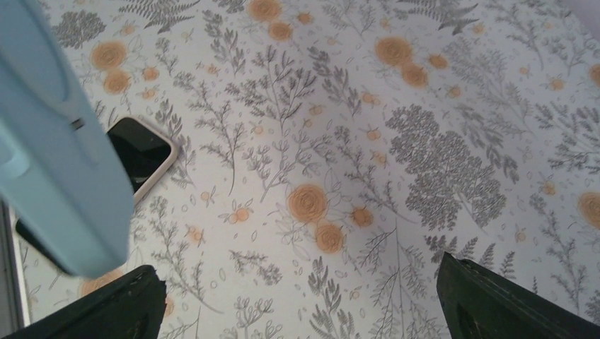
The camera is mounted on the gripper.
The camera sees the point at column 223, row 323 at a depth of 26.7 centimetres.
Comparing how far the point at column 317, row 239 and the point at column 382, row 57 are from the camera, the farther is the point at column 382, row 57.
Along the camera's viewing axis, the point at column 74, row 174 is 8.9 centimetres out.
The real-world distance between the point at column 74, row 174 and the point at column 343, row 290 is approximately 24.5 centimetres.
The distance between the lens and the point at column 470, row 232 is 30.3 centimetres.
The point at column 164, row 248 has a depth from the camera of 28.6 centimetres.
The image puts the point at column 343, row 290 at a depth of 28.0 centimetres.
